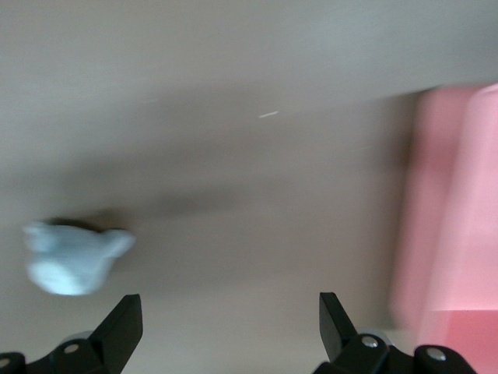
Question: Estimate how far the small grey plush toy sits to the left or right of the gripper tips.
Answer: 0.205 m to the left.

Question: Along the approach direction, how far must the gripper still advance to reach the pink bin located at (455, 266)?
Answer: ~0.223 m.

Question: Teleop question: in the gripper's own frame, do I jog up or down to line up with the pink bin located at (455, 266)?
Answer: Down.

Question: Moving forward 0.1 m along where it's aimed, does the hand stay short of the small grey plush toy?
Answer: Yes.

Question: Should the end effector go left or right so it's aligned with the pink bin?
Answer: Right.

